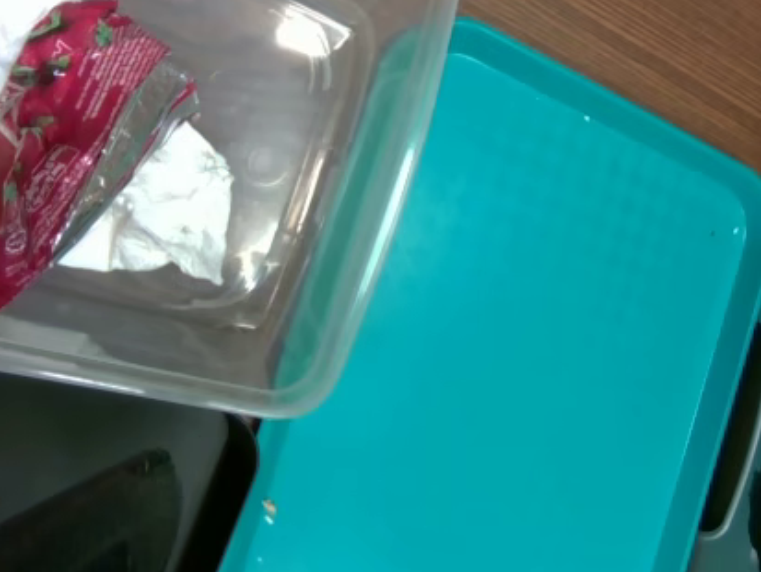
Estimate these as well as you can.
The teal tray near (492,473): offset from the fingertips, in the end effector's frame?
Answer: Right: 1.4 cm; down: 19.5 cm; forward: 19.7 cm.
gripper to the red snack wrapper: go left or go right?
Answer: Left.
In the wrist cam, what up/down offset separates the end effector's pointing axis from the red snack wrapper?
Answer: Up: 3.4 cm.
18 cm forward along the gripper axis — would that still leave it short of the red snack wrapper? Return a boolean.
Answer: False
